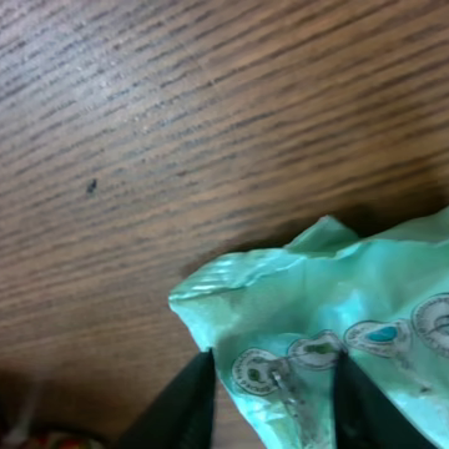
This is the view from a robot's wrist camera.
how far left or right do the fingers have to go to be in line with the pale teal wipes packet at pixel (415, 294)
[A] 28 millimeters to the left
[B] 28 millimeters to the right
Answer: B
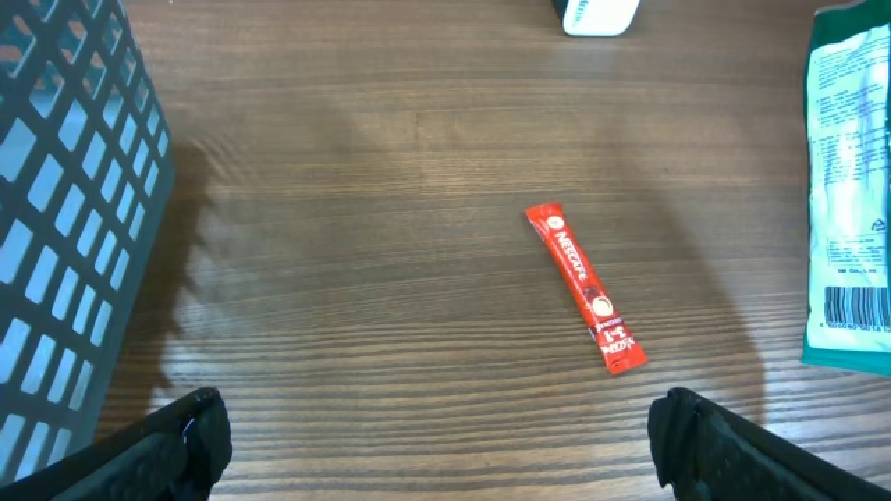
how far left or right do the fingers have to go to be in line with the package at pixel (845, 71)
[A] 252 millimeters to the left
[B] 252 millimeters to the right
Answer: B
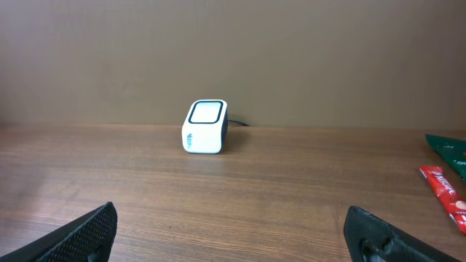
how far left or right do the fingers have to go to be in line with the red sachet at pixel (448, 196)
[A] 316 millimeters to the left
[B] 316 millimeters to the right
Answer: B
